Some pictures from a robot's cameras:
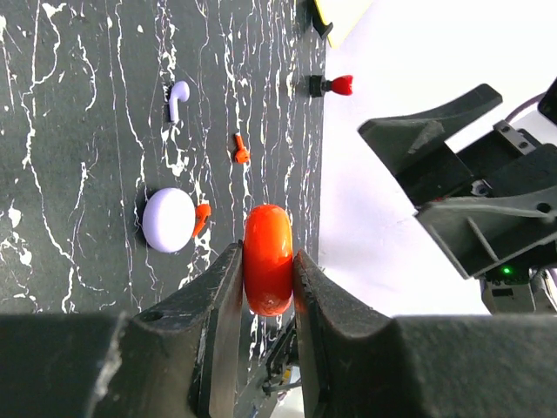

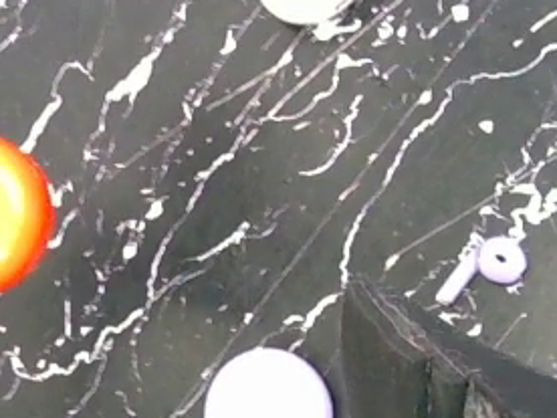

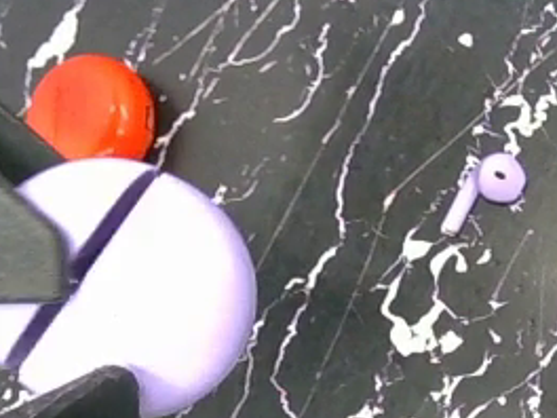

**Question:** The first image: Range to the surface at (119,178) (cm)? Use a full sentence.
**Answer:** Measured from the camera, the surface at (119,178) is 22.6 centimetres away.

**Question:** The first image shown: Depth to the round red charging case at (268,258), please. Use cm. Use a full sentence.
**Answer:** The depth at the round red charging case at (268,258) is 13.2 centimetres.

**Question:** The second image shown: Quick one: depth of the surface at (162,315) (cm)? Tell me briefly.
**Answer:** The surface at (162,315) sits 34.4 centimetres from the camera.

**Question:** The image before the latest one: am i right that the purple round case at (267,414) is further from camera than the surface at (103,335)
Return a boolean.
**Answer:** false

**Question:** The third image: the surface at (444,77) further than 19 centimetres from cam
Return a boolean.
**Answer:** true

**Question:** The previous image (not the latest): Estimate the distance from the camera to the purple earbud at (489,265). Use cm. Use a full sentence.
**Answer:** Measured from the camera, the purple earbud at (489,265) is 28.2 centimetres away.

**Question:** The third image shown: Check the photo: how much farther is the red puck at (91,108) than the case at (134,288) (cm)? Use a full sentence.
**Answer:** Relative to the case at (134,288), the red puck at (91,108) is further back by 16.9 centimetres.

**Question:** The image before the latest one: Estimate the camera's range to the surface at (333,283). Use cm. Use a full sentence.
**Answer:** The surface at (333,283) appears at a camera distance of 31.5 centimetres.

